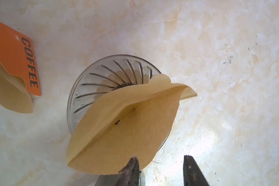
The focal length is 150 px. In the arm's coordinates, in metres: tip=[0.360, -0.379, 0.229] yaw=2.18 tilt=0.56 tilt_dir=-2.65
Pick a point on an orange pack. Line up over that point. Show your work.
Orange pack: pixel (13, 49)
Going straight down, the gripper lands at: (156, 153)
Gap right in the picture ~ -0.224 m
Gap up in the picture ~ 0.114 m
Picture right, in the arm's axes = (cos(yaw), sin(yaw)) = (cos(2.18), sin(2.18)) = (-0.572, 0.820)
Picture up, in the arm's axes = (-sin(yaw), cos(yaw)) = (-0.820, -0.572)
Move = gap right * picture right + gap up * picture up = -0.224 * (-0.572, 0.820) + 0.114 * (-0.820, -0.572) = (0.035, -0.249) m
Target = tip + move = (0.360, -0.379) + (0.035, -0.249) = (0.395, -0.628) m
Length of the move = sqrt(0.035**2 + (-0.249)**2) = 0.251 m
Lined up before moving (within 0.02 m)? 0.251 >= 0.02, so no
